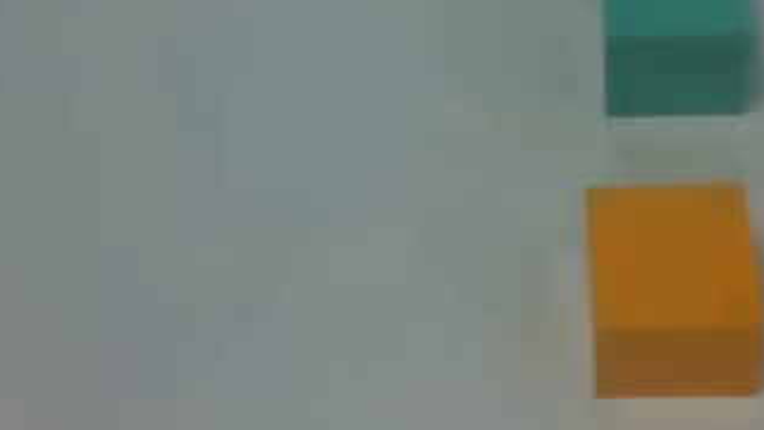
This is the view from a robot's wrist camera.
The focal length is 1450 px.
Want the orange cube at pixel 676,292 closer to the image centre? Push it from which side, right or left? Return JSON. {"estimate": "right"}
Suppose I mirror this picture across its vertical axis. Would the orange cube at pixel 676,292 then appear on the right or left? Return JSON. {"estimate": "left"}
